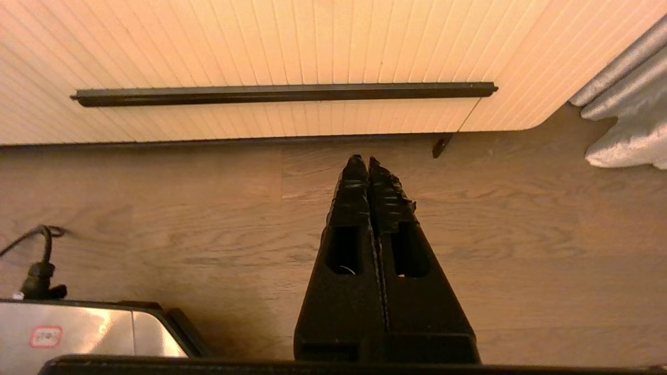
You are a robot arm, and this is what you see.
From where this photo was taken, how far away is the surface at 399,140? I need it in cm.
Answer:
75.0
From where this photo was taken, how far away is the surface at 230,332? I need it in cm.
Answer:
62.8
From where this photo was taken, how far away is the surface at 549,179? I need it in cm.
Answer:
70.8
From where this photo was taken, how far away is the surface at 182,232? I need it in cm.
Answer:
69.5
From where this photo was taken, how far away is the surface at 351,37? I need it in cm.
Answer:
39.4
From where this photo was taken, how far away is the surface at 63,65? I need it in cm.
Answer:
43.2
